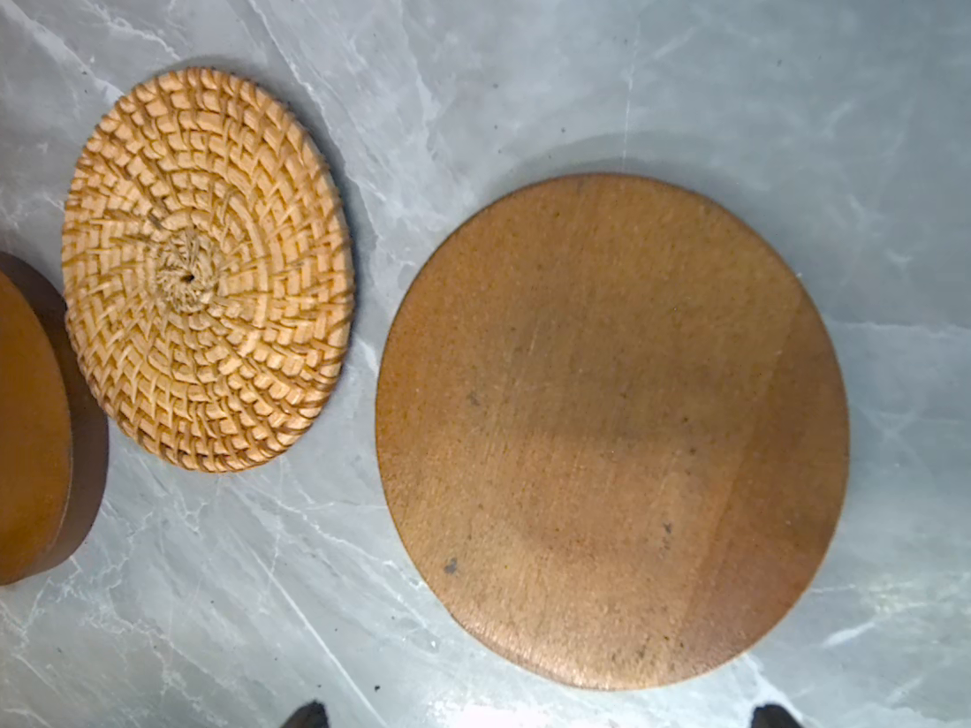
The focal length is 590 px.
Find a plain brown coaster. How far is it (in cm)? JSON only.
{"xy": [612, 437], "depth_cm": 13.4}
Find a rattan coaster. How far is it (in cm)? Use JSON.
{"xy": [207, 256], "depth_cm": 17.0}
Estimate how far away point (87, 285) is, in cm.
18.5
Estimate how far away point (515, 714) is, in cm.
16.2
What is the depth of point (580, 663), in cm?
14.2
